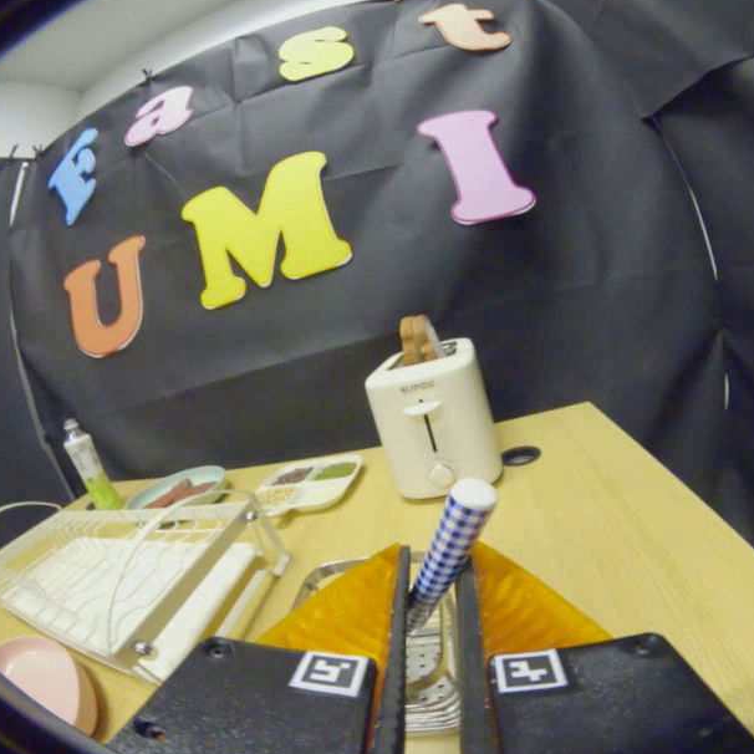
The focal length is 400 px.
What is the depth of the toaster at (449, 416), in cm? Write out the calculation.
Real span ≈ 12.3 cm
Opposite edges: (379, 435), (488, 406)
Span in the image = √((488 - 379)² + (435 - 406)²) = 113 px
Depth = focal length · real span / span in the image = 400 · 12.3 / 113 = 43.5 cm
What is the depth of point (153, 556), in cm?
37.1
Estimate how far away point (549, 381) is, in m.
0.758
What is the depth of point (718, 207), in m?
0.523
